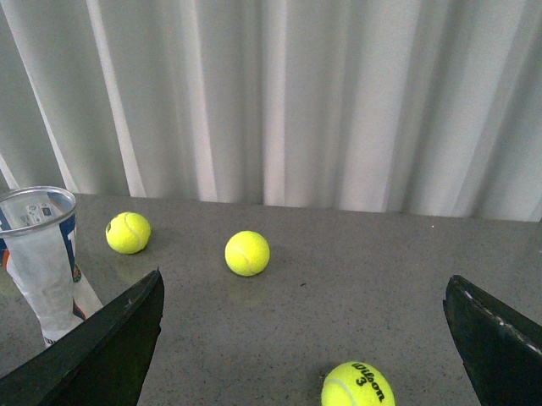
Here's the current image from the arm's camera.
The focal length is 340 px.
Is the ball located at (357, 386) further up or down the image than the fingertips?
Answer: down
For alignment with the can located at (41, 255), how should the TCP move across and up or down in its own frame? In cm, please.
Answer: left by 18.9 centimetres / down by 9.4 centimetres
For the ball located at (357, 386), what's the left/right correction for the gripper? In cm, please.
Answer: right by 7.1 centimetres
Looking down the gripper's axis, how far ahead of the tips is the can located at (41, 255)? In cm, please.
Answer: approximately 13.1 centimetres
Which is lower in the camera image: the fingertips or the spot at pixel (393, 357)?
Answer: the spot at pixel (393, 357)
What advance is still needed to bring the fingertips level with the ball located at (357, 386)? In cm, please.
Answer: approximately 10.9 centimetres
